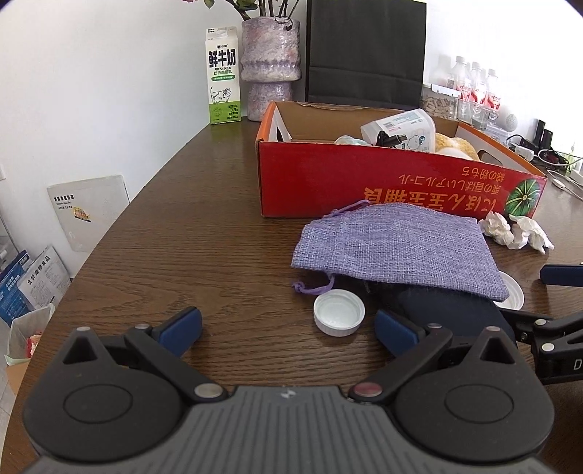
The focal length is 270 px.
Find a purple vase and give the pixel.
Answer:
(272, 69)

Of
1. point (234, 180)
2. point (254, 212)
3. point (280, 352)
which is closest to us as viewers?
point (280, 352)

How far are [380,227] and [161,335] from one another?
14.9cm

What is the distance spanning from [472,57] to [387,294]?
78.7 centimetres

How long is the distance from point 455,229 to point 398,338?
0.374 ft

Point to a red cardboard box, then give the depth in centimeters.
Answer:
(364, 182), 21.6 centimeters

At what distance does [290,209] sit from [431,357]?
0.596ft

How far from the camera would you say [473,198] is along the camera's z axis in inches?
8.76

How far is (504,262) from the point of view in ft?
0.641

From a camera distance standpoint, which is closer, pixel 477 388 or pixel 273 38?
pixel 477 388

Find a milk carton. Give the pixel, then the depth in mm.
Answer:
[223,77], 503 mm

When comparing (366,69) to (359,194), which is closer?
(359,194)

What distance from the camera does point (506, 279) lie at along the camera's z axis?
15.6cm

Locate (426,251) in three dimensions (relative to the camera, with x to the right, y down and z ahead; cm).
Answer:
(8.8, 0.5, 15.8)

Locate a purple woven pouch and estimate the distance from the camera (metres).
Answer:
(397, 244), 0.165 metres

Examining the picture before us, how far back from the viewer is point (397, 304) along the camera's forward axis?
0.462 feet

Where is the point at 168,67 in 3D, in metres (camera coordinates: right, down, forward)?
(-0.315, -0.462, 0.552)

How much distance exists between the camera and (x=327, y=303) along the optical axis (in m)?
0.156

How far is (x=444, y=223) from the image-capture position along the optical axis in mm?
181

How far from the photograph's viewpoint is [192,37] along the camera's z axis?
507 millimetres

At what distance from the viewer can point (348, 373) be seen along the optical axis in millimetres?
130
